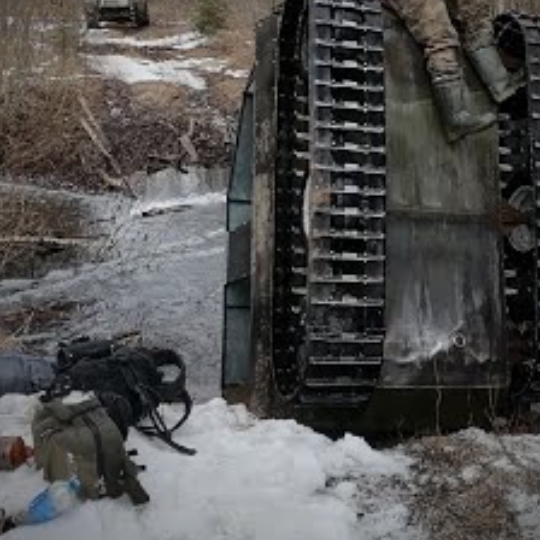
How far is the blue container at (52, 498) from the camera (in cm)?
264.8
